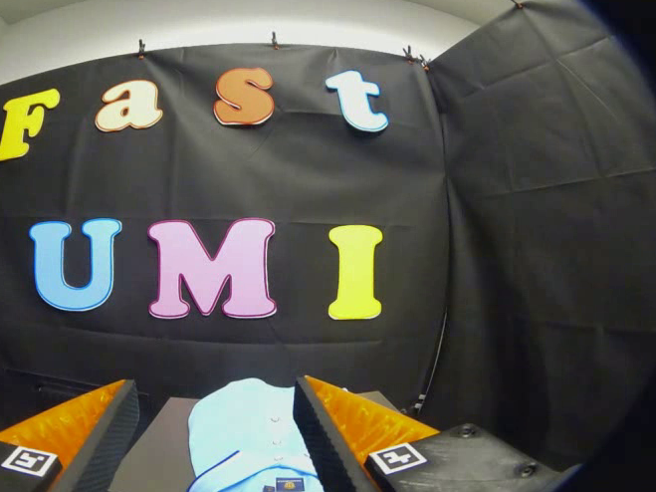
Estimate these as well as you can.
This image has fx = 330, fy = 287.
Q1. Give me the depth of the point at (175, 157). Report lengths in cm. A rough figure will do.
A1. 86

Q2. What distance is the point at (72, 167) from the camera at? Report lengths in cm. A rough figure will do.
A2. 76

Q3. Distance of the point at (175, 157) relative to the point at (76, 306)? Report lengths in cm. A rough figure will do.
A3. 60

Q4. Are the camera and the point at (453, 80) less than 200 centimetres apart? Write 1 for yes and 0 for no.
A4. 1

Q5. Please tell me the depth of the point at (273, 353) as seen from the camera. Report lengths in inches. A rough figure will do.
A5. 34

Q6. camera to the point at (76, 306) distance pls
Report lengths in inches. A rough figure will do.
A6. 28

